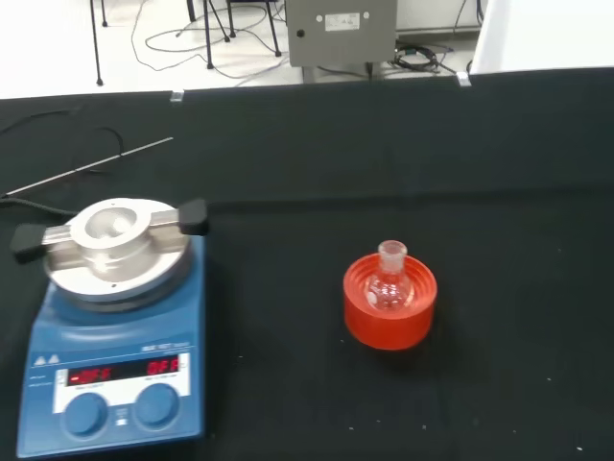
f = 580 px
Give me the depth of pixel (x=437, y=224).
1) 48.1 centimeters
2) 74.2 centimeters
3) 31.2 centimeters
4) 20.2 centimeters
2
In this image, is pixel (x=112, y=166) over 38 centimeters away from the camera?
1) No
2) Yes
2
Q: distance between pixel (x=405, y=272) and the thin metal rod at (x=90, y=165)?
1) 107.8 centimeters
2) 51.4 centimeters
2
What's the camera depth reading for the thin metal rod at (x=90, y=165)?
1) 87.0 centimeters
2) 19.2 centimeters
3) 40.8 centimeters
4) 9.0 centimeters
1
Which object has the greater depth, pixel (x=120, y=448) or pixel (x=405, y=272)?
1) pixel (x=405, y=272)
2) pixel (x=120, y=448)
1
Pixel (x=325, y=58) — depth?
1) 154.0 centimeters
2) 235.5 centimeters
2
